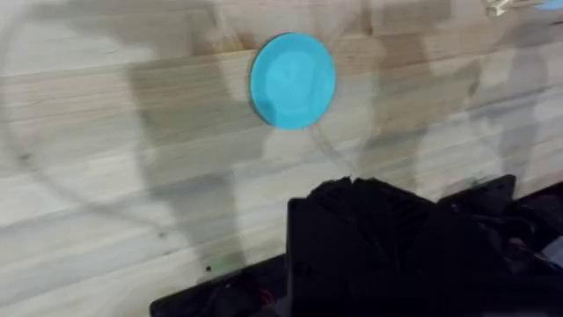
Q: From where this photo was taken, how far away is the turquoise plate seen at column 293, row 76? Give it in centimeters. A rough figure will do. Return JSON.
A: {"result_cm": 40}
